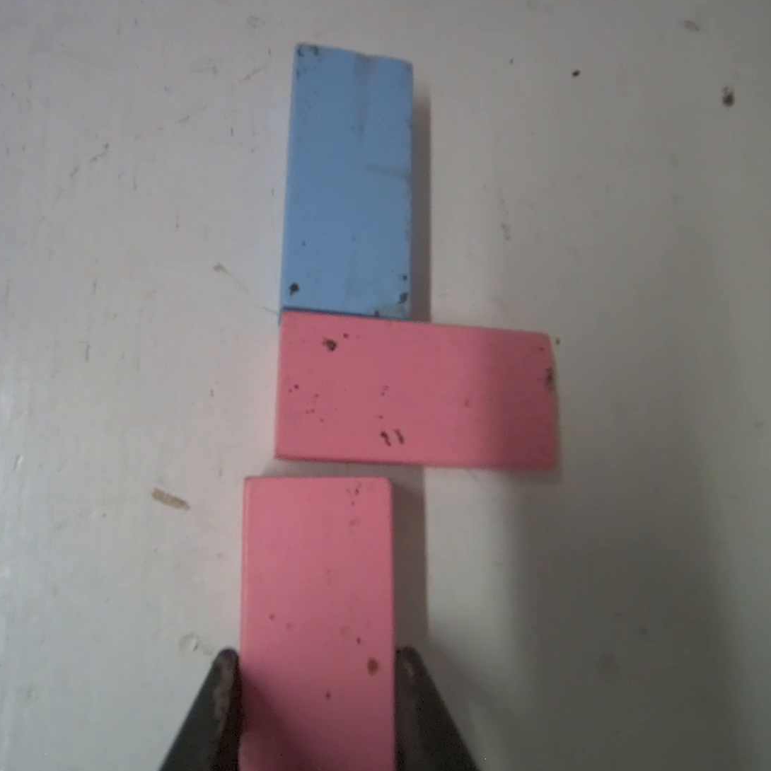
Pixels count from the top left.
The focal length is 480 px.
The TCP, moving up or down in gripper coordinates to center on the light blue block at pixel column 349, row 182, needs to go 8.1 cm up.
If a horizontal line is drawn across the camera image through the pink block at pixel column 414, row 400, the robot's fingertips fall below it.
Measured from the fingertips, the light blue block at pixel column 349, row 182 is 9.7 cm away.
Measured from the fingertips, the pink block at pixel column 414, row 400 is 5.5 cm away.
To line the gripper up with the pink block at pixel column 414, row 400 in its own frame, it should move 1.9 cm right and 4.4 cm up.
